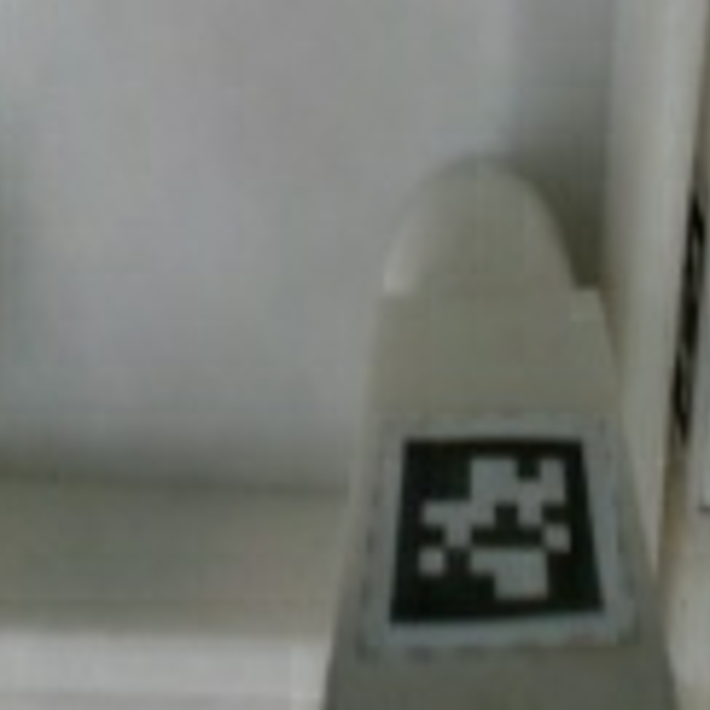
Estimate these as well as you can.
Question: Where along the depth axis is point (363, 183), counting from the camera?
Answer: About 0.146 metres.

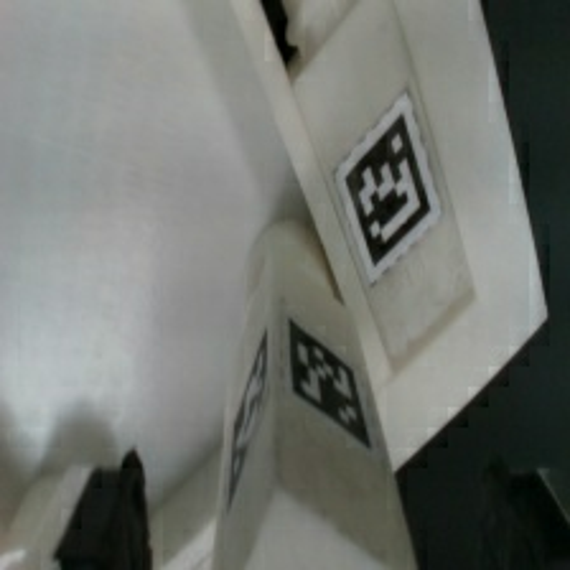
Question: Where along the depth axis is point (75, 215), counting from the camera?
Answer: About 0.144 metres.

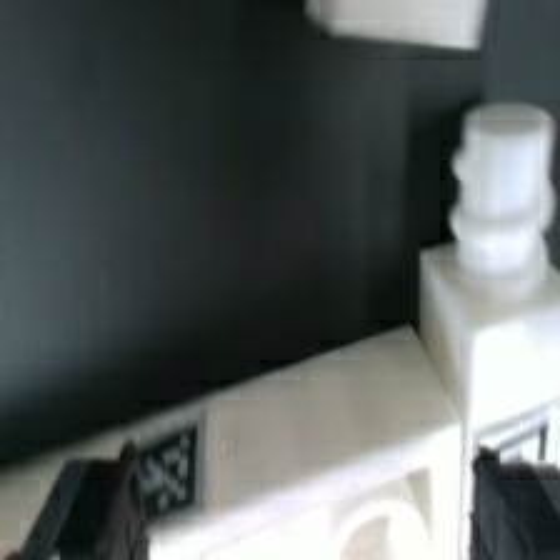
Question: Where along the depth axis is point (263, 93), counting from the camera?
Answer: About 0.107 metres.

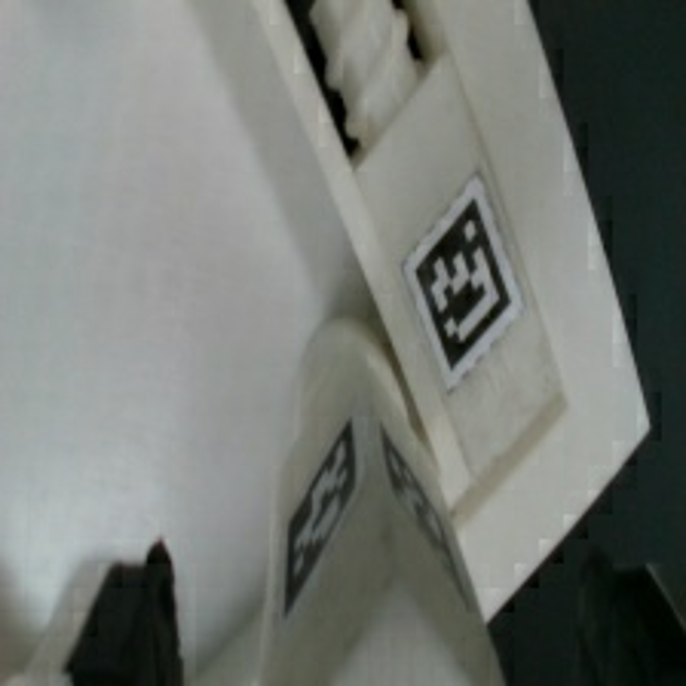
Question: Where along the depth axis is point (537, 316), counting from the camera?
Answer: About 0.137 metres.

